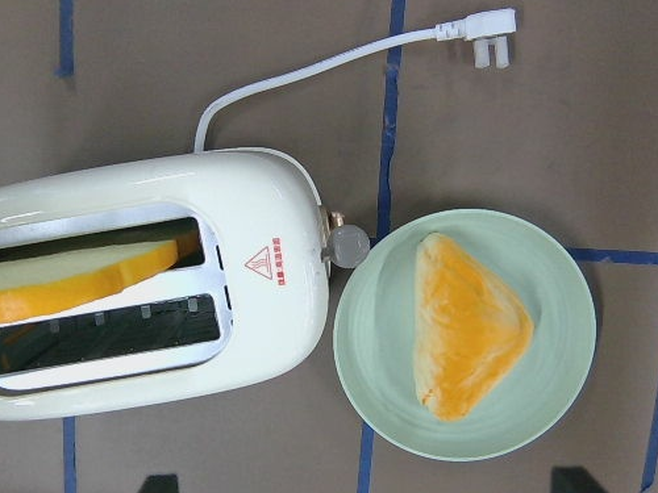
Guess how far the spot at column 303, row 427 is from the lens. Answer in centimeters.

Around 50.0 centimeters

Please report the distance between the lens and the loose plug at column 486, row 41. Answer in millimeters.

Around 441 millimeters

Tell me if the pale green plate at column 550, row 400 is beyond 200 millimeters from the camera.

Yes

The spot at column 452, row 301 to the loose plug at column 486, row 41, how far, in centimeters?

Around 18.7 centimeters

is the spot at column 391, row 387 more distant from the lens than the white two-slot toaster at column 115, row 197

Yes

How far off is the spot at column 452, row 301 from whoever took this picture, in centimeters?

Around 43.9 centimeters

